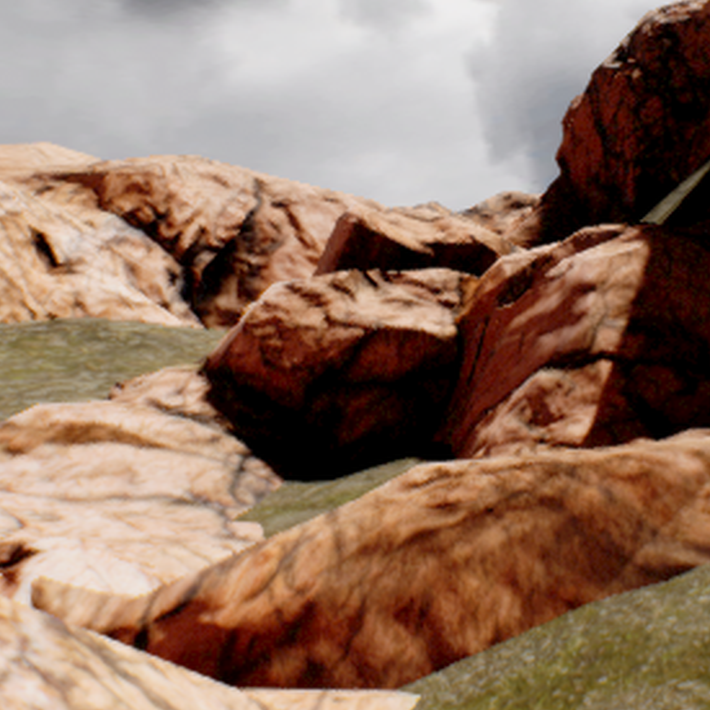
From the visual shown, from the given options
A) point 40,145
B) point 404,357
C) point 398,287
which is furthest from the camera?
point 40,145

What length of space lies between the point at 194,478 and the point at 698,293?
1018 cm

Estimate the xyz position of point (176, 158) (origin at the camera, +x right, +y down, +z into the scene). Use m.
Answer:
(-15.29, -17.62, 72.90)

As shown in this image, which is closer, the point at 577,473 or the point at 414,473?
the point at 577,473

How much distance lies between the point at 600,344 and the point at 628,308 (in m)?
0.92

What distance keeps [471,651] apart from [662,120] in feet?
117

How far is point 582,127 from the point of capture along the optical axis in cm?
4475

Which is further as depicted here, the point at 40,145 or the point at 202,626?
the point at 40,145

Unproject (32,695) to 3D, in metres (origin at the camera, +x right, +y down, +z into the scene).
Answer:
(-1.69, 1.76, 5.20)

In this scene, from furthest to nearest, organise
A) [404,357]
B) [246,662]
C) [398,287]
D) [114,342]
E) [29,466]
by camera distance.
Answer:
[114,342] → [398,287] → [404,357] → [29,466] → [246,662]

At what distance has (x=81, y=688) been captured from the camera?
5.59 m

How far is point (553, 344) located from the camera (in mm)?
14027

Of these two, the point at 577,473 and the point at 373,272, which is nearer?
the point at 577,473

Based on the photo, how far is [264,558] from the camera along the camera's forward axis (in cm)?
927

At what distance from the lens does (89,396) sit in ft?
90.7

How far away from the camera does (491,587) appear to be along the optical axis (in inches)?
325

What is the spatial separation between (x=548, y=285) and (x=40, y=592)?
9.84 m

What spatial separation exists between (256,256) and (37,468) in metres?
52.9

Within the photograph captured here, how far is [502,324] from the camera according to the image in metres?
16.5

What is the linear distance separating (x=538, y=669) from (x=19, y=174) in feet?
216

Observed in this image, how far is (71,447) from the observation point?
58.0 feet

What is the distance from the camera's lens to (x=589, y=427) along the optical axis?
1192cm

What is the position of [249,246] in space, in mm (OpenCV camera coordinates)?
(-8324, -9340, 68816)
